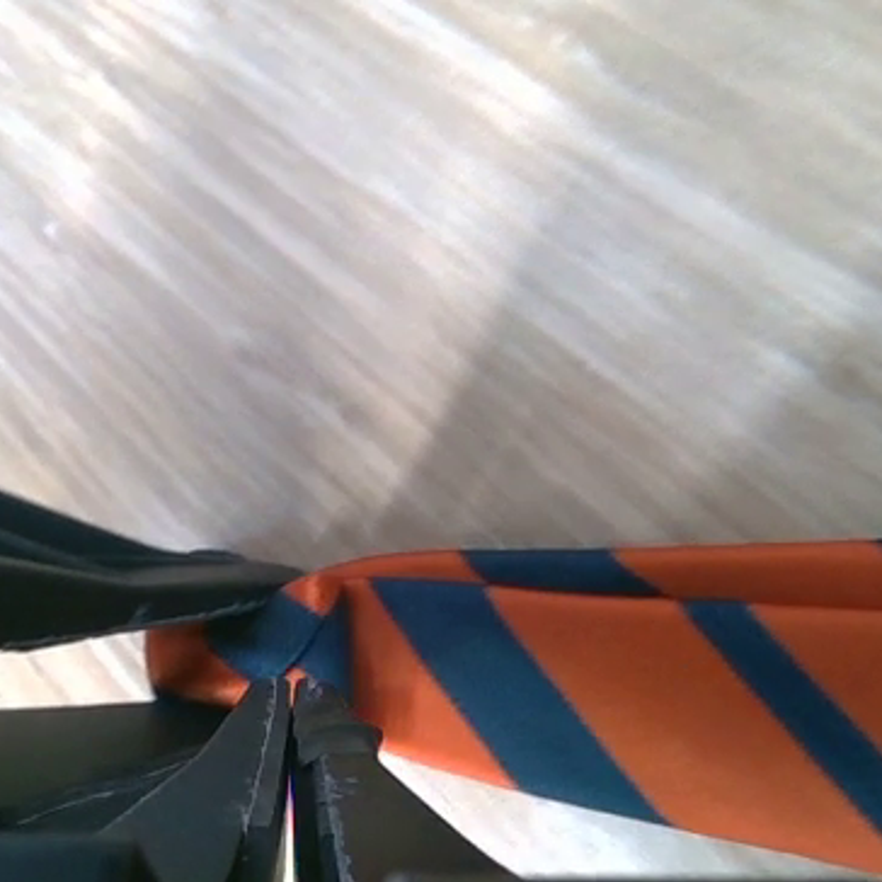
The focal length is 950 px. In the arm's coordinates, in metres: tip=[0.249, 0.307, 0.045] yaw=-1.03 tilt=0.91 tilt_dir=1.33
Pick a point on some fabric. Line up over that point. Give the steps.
Fabric: pixel (863, 703)
Going straight down, the gripper lands at: (376, 660)
Error right in the image ≈ 0.074 m
Error up in the image ≈ 0.014 m (measured in the arm's xy plane; from this camera angle, the point appears below the landing spot)
Image right, in the arm's axes = (cos(yaw), sin(yaw)) = (cos(-1.03), sin(-1.03)) = (0.515, -0.857)
Image up, in the arm's axes = (-sin(yaw), cos(yaw)) = (0.857, 0.515)
Move = error right × image right + error up × image up = 0.074 × (0.515, -0.857) + 0.014 × (0.857, 0.515) = (0.050, -0.056) m
Target = tip + move = (0.249, 0.307) + (0.050, -0.056) = (0.299, 0.251) m
Length of the move = √(0.050² + (-0.056)²) = 0.075 m
Lined up before moving (within 0.02 m)? 0.075 ≥ 0.02, so no
